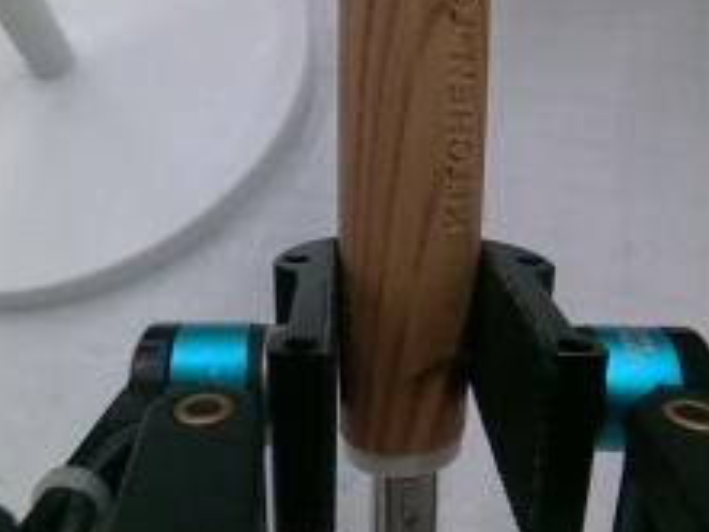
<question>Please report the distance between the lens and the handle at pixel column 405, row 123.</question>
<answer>8.9 cm.</answer>
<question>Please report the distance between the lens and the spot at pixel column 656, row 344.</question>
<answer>7.7 cm.</answer>
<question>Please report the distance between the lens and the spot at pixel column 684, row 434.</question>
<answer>6.5 cm.</answer>
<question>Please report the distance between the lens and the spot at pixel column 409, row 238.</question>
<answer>9.0 cm.</answer>
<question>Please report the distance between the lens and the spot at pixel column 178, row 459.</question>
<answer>6.0 cm.</answer>
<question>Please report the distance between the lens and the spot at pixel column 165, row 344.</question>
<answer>7.9 cm.</answer>
